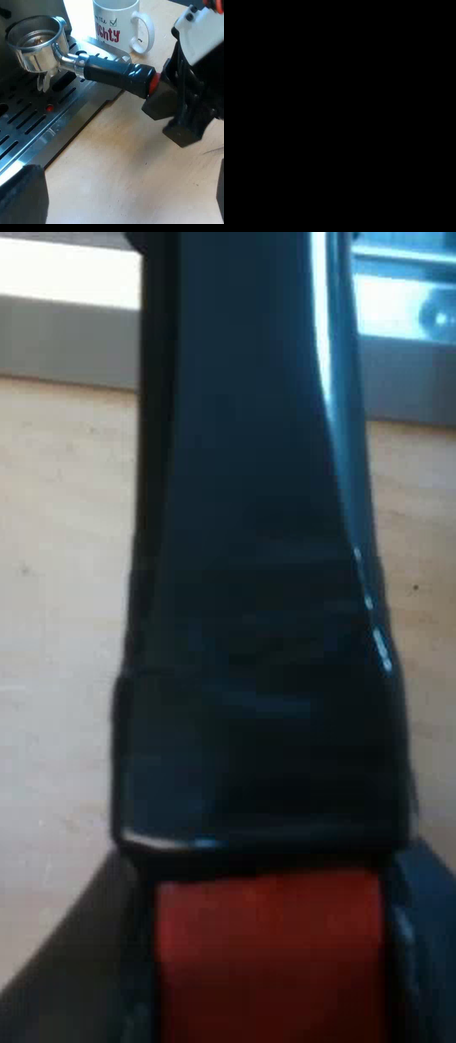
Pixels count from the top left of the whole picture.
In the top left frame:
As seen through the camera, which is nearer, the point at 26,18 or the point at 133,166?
the point at 26,18

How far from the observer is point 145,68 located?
277 mm

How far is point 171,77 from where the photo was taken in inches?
9.36

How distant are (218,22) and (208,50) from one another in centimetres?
1.9

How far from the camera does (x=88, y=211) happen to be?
1.148 feet

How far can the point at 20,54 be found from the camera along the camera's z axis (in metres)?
0.291

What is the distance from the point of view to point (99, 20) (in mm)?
492

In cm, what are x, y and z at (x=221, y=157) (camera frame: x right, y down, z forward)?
(15.3, 6.4, 39.0)

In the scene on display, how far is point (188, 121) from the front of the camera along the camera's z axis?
0.637 ft

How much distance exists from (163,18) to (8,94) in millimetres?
374

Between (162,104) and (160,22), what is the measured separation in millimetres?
390

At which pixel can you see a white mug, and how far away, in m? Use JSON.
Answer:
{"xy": [116, 23], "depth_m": 0.483}

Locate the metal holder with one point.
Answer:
(37, 42)

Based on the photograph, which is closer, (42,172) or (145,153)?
(42,172)

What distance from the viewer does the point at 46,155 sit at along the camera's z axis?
1.183 feet

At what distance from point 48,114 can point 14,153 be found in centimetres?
6.8

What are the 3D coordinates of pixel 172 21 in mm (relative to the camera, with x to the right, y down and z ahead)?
(130, -192, 605)

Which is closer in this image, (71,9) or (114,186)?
(114,186)

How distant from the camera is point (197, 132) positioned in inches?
7.60
